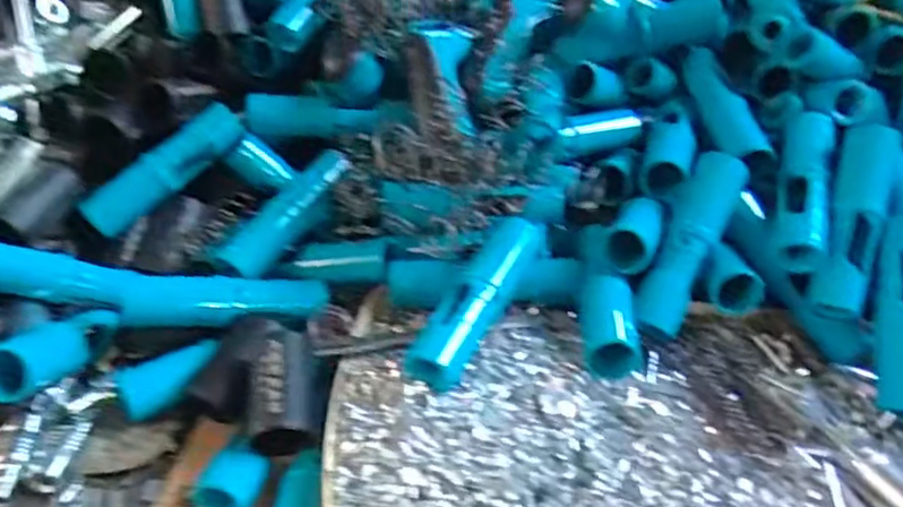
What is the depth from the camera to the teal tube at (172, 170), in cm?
50.6
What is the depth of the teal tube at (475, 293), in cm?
41.1
